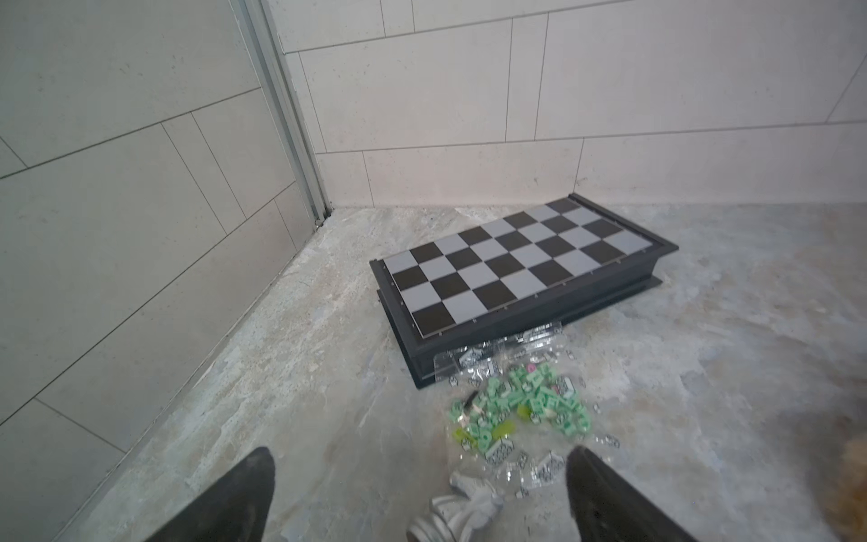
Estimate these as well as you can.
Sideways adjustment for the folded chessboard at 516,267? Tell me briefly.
It comes to 91 mm to the right.
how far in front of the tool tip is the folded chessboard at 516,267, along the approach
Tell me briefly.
The folded chessboard at 516,267: 186 mm.
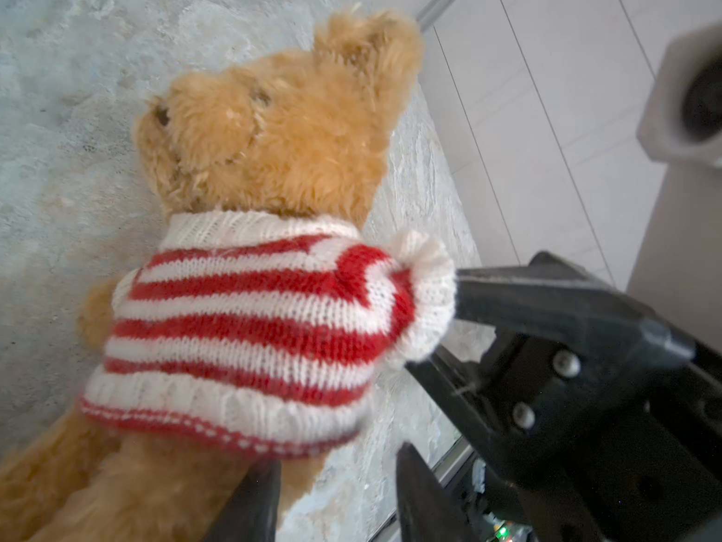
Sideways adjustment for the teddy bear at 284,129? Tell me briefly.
It comes to 18 mm to the left.
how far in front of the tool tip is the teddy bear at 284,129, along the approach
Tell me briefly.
The teddy bear at 284,129: 64 mm.
